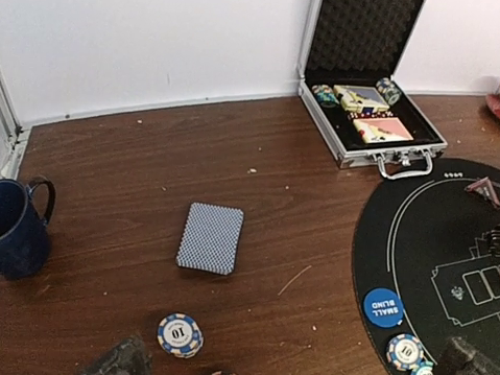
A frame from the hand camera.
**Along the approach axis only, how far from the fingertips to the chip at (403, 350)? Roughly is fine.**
Roughly 16 centimeters

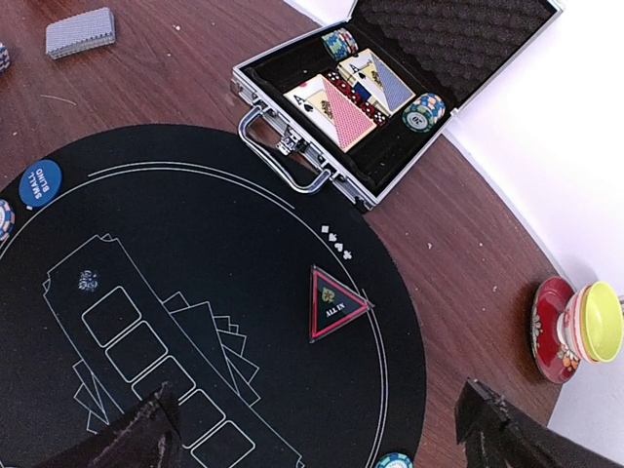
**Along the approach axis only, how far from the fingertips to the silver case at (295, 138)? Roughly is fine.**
Roughly 26 centimeters

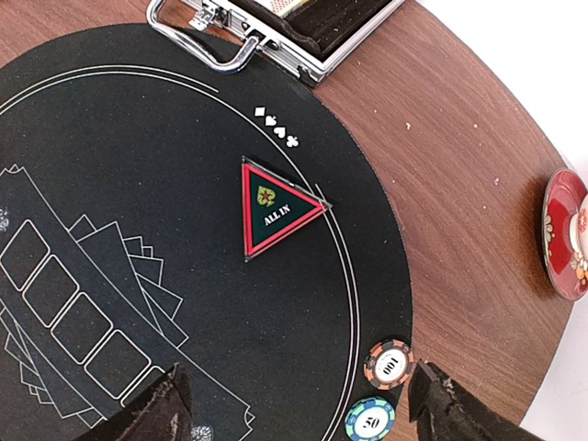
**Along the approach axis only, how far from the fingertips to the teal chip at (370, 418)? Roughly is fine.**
Roughly 6 centimeters

